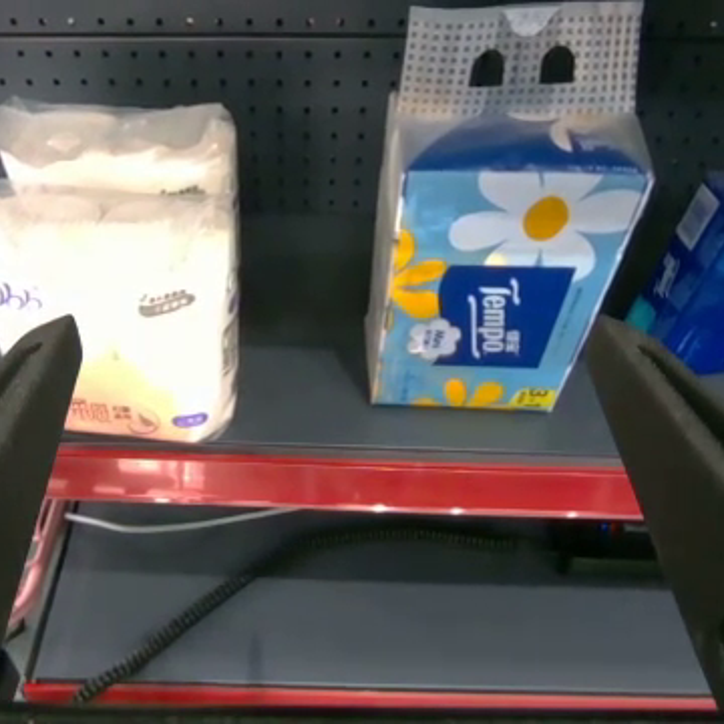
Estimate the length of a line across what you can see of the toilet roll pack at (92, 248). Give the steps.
Physical size: about 22.8 cm
Endpoints: (92, 107), (92, 431)
Size in the image = 431 - 107 = 324 px
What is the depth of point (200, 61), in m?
0.559
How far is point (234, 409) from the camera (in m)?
0.496
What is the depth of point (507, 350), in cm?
44.3
